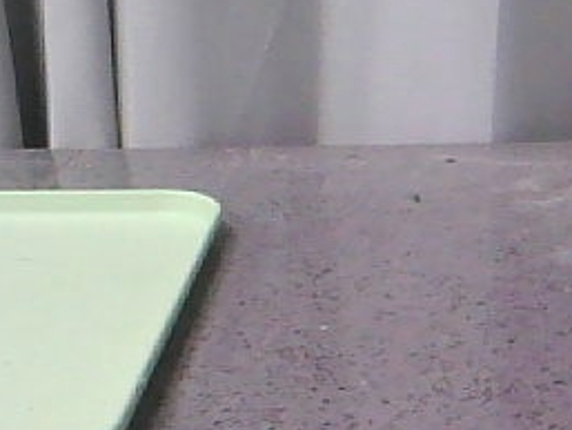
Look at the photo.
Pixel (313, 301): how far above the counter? 0.0 inches
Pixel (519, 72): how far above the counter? 1.5 inches
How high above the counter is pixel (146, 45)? 2.3 inches
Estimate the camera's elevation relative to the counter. 6.7 inches
